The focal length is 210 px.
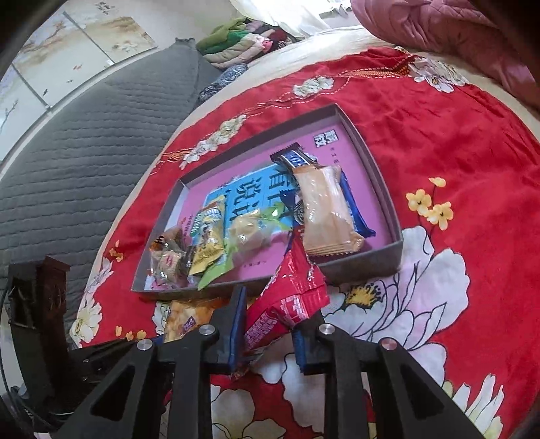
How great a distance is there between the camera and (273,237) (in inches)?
7.58

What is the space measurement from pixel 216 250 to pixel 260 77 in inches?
32.84

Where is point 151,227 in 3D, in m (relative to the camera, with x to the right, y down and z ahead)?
(-0.211, -0.016, 0.337)

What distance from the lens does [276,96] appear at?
397 mm

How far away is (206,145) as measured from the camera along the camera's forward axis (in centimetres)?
45.0

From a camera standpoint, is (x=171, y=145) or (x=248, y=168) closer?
(x=248, y=168)

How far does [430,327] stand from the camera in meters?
0.086

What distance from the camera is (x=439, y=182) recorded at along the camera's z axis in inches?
5.17

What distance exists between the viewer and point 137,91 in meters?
0.733

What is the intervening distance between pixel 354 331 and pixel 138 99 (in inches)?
48.05

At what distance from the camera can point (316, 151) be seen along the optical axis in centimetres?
23.5

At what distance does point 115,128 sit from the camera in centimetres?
63.6

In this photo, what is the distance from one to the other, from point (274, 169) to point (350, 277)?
176mm

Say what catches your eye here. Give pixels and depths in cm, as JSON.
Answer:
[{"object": "red snack packet", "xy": [290, 293], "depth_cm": 8.3}, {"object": "tan biscuit pack", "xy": [324, 215], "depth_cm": 12.0}]

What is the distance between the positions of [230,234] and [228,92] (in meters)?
0.901

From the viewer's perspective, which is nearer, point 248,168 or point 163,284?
point 163,284

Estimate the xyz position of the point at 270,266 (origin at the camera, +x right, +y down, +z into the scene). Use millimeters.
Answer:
(2, 26, 177)

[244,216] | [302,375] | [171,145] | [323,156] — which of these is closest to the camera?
[302,375]
